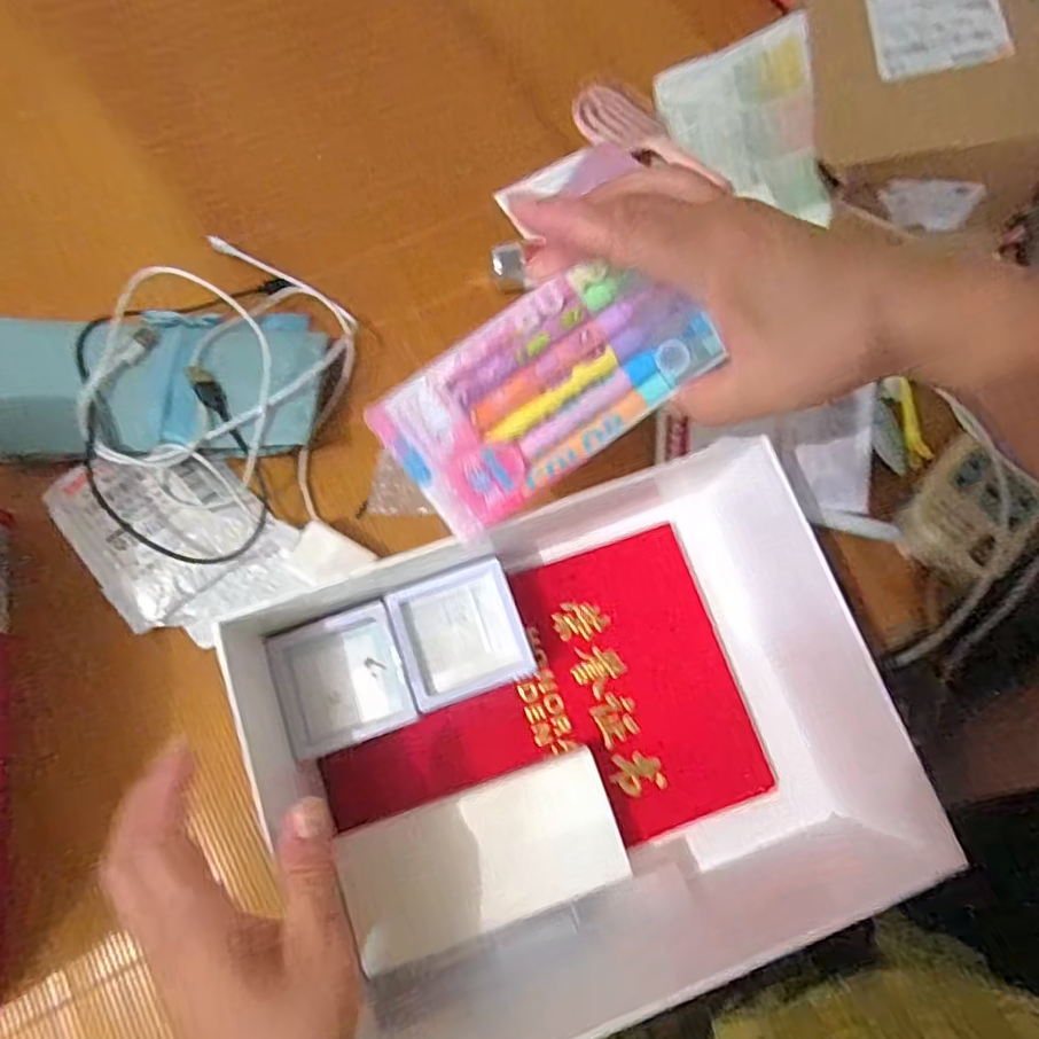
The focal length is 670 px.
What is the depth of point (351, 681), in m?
0.370
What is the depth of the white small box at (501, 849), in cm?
37.2
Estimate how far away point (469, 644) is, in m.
0.378
